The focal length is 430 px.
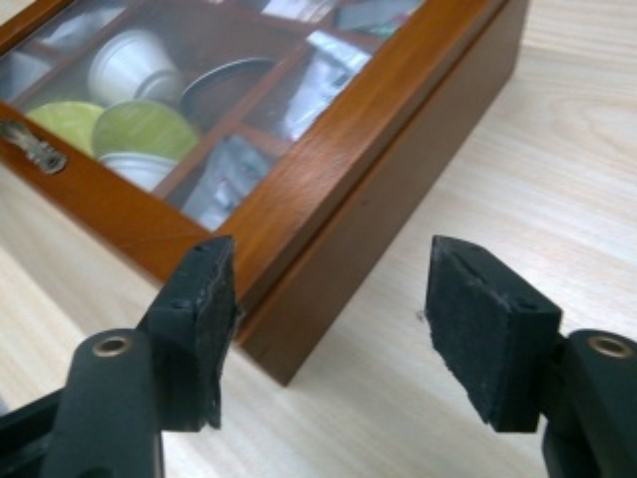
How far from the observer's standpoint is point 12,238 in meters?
0.238

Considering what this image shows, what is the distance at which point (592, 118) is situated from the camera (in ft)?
0.661

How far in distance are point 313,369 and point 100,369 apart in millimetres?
112

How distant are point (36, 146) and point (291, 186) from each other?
0.372 ft

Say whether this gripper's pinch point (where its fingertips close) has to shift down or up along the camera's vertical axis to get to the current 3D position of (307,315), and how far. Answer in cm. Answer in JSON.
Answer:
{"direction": "down", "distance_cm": 2.0}

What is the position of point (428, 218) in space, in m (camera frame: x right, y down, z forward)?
(0.048, -0.009, 0.191)

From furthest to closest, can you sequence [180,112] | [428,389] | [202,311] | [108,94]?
[108,94]
[180,112]
[428,389]
[202,311]

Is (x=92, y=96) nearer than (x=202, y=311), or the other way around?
(x=202, y=311)

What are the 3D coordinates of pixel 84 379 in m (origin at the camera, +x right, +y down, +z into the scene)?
(-0.033, 0.020, 0.059)

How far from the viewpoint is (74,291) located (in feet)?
0.681

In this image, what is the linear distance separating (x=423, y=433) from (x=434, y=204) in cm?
9.5

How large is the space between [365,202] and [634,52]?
0.566ft

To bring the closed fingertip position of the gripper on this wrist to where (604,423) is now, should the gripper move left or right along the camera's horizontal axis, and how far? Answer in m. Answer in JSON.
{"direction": "right", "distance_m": 0.031}

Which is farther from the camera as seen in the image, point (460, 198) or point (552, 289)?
point (460, 198)

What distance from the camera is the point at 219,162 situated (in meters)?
0.160

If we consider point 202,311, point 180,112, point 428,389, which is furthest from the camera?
point 180,112

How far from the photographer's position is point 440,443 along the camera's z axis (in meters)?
0.144

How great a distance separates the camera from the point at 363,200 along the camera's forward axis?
0.475 feet

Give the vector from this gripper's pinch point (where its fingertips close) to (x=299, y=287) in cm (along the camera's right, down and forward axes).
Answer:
(-0.8, 0.9, 2.3)

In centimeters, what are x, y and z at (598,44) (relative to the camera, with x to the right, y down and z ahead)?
(14.1, -9.8, 22.6)

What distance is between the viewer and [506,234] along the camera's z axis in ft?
0.590

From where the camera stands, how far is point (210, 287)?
7.8 centimetres

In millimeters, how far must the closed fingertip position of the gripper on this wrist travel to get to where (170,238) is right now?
52

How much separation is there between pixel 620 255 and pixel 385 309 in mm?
88

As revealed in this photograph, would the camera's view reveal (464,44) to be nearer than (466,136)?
Yes

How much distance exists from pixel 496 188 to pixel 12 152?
0.680 feet

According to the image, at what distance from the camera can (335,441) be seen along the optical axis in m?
0.150
